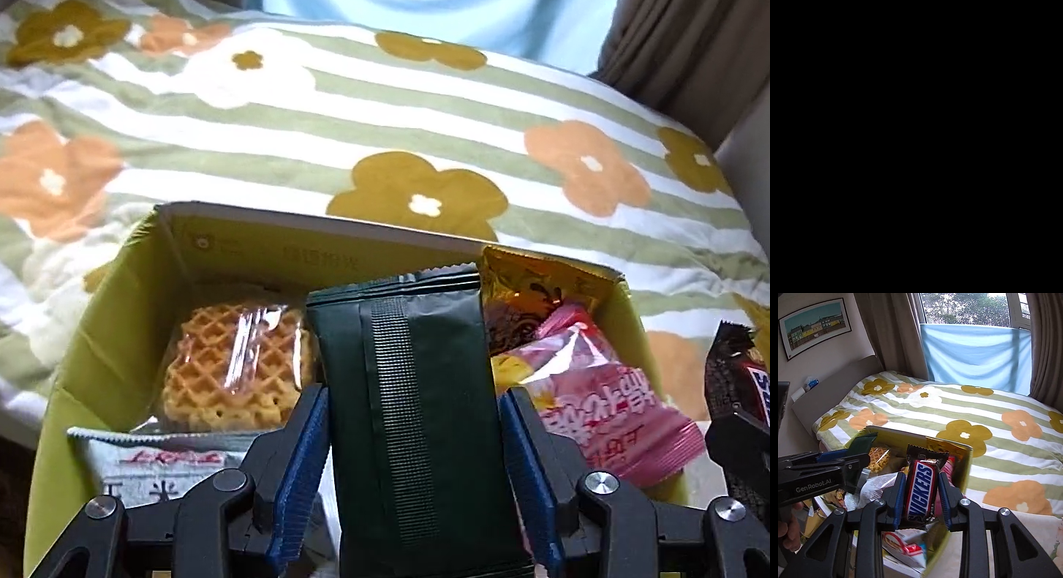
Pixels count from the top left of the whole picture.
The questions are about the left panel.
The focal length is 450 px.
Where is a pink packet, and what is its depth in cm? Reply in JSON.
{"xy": [599, 414], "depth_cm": 19.3}
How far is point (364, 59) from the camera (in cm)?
89.0
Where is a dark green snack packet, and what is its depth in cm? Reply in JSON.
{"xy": [417, 456], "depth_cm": 10.0}
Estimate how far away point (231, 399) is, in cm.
20.7
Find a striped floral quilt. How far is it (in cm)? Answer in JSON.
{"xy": [342, 128], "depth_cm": 74.7}
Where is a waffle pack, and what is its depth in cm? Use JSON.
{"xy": [233, 368], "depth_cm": 21.7}
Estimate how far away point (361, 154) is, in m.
0.718
